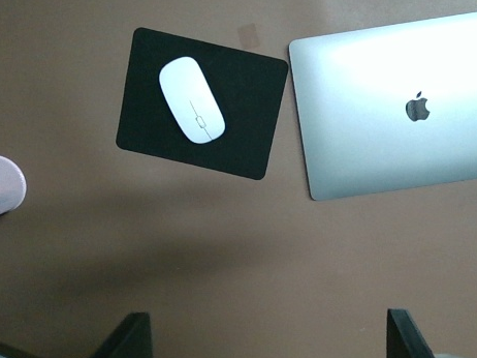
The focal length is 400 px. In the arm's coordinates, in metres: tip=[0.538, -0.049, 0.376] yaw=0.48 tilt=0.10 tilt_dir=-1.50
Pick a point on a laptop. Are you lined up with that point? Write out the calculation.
Laptop: at (424, 101)
Going straight down, the gripper lands at: (299, 164)
Offset right in the picture ~ 0.162 m
Offset up in the picture ~ 0.080 m
Picture right, in the arm's axes = (cos(yaw), sin(yaw)) = (cos(0.48), sin(0.48)) = (0.887, 0.462)
Picture up, in the arm's axes = (-sin(yaw), cos(yaw)) = (-0.462, 0.887)
Move = offset right * picture right + offset up * picture up = 0.162 * (0.887, 0.462) + 0.080 * (-0.462, 0.887) = (0.107, 0.146) m
Target = tip + move = (0.538, -0.049) + (0.107, 0.146) = (0.645, 0.097) m
Distance to move = sqrt(0.107**2 + 0.146**2) = 0.181 m
Lined up (within 0.02 m)? 0.181 >= 0.02, so no
